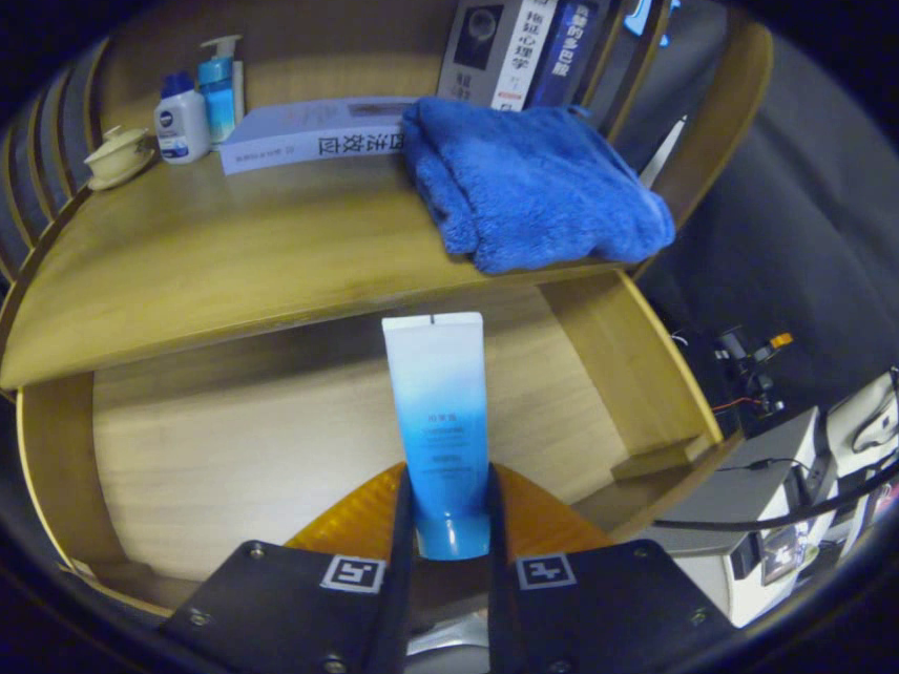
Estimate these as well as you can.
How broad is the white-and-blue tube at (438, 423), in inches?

1.3 inches.

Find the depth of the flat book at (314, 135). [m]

0.221 metres.

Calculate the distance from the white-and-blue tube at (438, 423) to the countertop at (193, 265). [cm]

18.4 centimetres.

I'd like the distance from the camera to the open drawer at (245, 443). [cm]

21.8 centimetres.

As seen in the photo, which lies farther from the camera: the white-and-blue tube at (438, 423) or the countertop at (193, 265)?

The countertop.

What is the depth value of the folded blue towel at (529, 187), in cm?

16.6 centimetres.

